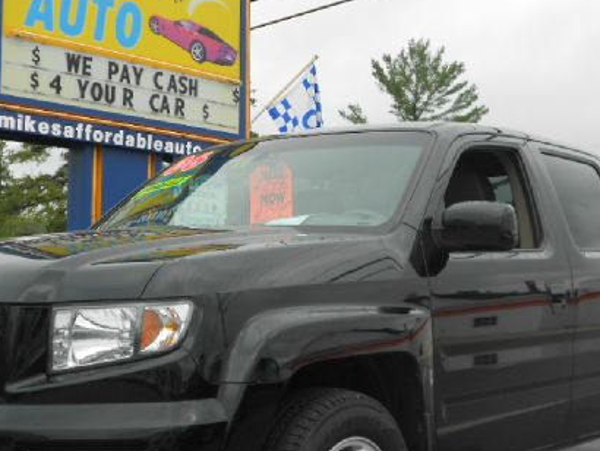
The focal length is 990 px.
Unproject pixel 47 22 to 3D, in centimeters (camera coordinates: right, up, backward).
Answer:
(-274, 220, -1075)

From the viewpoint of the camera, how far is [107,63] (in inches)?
444

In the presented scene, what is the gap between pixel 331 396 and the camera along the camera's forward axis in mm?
3148

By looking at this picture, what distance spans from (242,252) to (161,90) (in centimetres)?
915

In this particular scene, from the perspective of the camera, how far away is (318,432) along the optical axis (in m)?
3.01

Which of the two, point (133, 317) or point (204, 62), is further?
point (204, 62)

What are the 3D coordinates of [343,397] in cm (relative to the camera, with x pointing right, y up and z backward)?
(14, -55, -317)

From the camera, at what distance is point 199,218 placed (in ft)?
13.4

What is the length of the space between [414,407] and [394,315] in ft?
1.21

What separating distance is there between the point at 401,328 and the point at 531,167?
1.49 m

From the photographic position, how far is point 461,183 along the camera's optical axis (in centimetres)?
420

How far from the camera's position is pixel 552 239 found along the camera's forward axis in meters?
4.47

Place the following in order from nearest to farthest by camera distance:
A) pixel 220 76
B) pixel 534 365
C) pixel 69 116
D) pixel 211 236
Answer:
pixel 211 236, pixel 534 365, pixel 69 116, pixel 220 76

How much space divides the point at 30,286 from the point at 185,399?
0.56 metres

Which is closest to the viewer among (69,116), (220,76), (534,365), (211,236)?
(211,236)

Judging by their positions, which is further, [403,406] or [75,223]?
[75,223]

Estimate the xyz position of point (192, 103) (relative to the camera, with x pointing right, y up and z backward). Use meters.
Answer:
(-1.34, 1.52, -12.32)

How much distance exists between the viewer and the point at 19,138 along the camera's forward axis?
34.5 ft

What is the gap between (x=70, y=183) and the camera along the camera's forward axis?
11326 millimetres

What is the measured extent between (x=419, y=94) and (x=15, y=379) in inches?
2202

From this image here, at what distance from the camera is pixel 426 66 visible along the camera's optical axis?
5783 centimetres

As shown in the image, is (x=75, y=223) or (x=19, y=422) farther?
(x=75, y=223)

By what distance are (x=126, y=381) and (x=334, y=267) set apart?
2.82 ft
